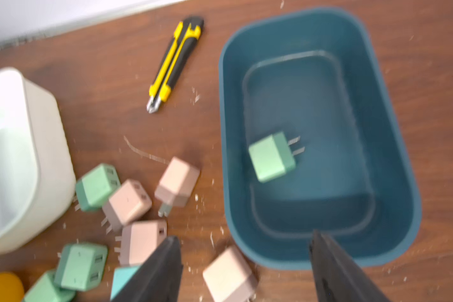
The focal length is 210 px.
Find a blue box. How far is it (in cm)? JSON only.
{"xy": [229, 132], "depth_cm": 23.9}
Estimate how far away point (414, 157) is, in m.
0.243
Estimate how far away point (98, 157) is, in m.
0.342
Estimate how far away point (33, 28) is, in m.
0.458
